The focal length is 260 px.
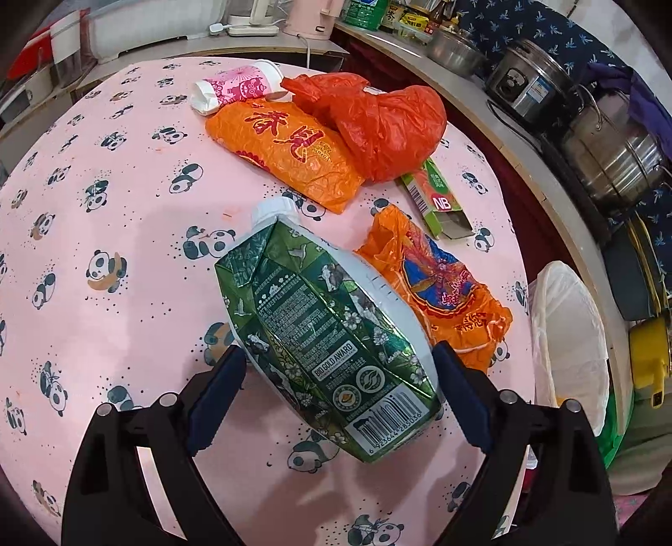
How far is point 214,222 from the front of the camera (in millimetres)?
155

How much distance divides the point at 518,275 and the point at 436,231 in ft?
0.356

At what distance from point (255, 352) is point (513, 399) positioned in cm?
10.4

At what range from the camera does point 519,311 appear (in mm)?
192

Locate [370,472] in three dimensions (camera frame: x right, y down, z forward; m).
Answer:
(0.019, 0.113, 0.113)

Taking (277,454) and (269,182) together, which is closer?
(277,454)

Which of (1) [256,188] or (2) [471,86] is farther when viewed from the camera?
(2) [471,86]

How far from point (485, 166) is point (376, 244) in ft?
0.887

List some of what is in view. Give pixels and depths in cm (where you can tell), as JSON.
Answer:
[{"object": "orange bag", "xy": [290, 151], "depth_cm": 17.3}, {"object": "pink panda tablecloth", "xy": [105, 210]}, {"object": "red plastic bag", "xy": [382, 122], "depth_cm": 15.5}, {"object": "crumpled green milk carton", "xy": [319, 324], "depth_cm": 10.0}, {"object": "pink cup", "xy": [240, 86], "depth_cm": 18.6}, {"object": "orange wrapper", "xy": [437, 290], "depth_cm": 15.0}]

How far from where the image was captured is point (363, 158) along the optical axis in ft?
0.558

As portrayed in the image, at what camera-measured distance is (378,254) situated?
147 millimetres

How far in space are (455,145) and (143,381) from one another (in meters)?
0.406

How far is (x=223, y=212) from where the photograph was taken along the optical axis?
161 millimetres

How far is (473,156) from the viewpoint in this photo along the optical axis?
29.8 cm

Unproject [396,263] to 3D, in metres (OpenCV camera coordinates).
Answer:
(0.034, -0.005, 0.146)

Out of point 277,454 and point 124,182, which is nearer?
point 277,454

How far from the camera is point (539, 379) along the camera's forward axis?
0.542 feet

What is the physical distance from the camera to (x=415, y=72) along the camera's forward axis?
16.29 inches
